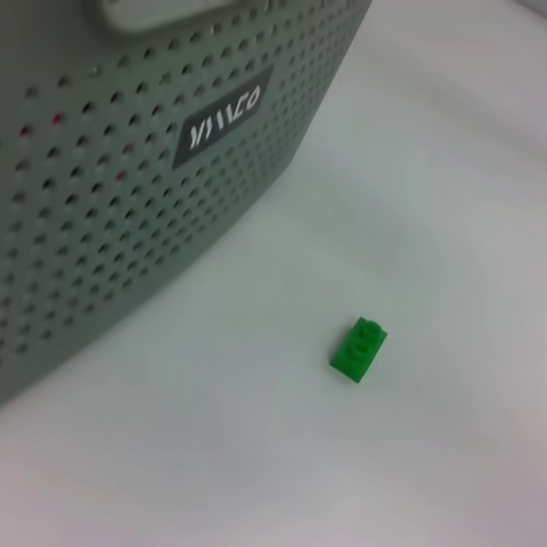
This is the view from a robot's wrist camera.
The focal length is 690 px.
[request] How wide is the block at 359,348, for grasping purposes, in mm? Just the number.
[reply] 16
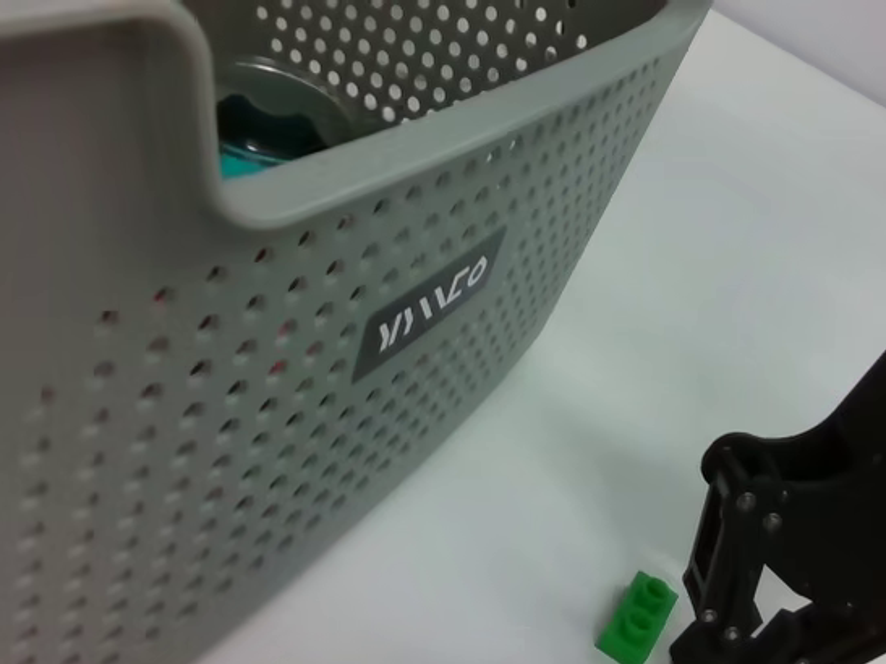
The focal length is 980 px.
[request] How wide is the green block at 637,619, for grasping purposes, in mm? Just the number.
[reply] 16
